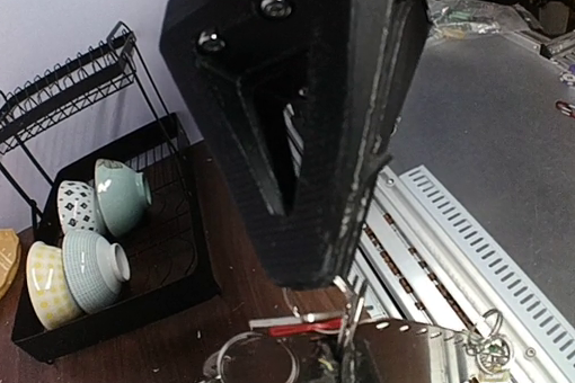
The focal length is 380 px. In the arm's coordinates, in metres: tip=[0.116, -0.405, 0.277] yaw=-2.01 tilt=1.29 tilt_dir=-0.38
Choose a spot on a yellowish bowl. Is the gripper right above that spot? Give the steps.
Yellowish bowl: at (52, 300)
Going straight down, the gripper lands at: (341, 352)
Gap right in the image ≈ -0.380 m
Gap up in the image ≈ 0.104 m
Image right, in the arm's axes = (cos(yaw), sin(yaw)) = (cos(-2.01), sin(-2.01)) = (-0.425, -0.905)
Image up, in the arm's axes = (-sin(yaw), cos(yaw)) = (0.905, -0.425)
Move = gap right × image right + gap up × image up = -0.380 × (-0.425, -0.905) + 0.104 × (0.905, -0.425) = (0.256, 0.300) m
Target = tip + move = (0.116, -0.405) + (0.256, 0.300) = (0.372, -0.105) m
Distance to move = √(0.256² + 0.300²) = 0.394 m
Lined up (within 0.02 m)? 0.394 ≥ 0.02, so no
